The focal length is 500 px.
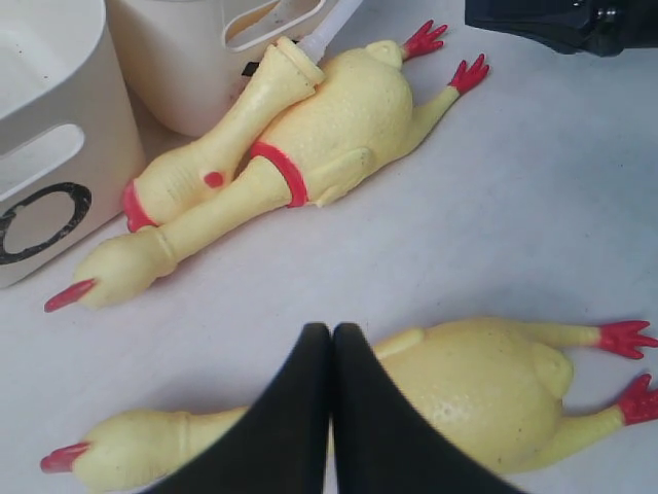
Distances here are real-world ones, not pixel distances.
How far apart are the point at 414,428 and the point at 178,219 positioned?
0.268m

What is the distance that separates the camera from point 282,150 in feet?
1.082

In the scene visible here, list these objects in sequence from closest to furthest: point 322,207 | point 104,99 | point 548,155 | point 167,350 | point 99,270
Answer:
point 104,99, point 99,270, point 167,350, point 322,207, point 548,155

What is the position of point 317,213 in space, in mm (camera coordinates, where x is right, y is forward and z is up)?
(-8, 374, 8)

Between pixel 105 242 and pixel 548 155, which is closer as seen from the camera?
pixel 105 242

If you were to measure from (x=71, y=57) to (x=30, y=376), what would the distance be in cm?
23.2

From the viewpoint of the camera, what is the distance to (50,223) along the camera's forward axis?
11.89 inches

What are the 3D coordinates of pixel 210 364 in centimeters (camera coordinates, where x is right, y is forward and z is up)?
(-7.4, 32.1, -8.9)

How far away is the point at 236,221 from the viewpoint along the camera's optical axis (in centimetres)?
32.4

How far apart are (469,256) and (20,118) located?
288 millimetres

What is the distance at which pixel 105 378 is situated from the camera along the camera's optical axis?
12.28 inches

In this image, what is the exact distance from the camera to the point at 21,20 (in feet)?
1.343

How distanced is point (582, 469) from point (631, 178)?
0.230m

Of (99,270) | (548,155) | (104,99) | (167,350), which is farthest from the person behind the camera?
(548,155)

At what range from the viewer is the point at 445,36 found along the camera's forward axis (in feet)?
1.525

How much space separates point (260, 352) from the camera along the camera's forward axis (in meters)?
0.327

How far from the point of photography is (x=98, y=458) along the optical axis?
0.806ft

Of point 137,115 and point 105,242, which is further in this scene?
point 137,115

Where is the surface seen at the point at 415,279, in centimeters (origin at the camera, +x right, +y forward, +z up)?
(6.3, 35.9, -3.9)

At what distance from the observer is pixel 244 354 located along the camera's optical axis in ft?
1.068

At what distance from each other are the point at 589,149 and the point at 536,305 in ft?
0.496

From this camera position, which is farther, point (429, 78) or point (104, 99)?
point (429, 78)
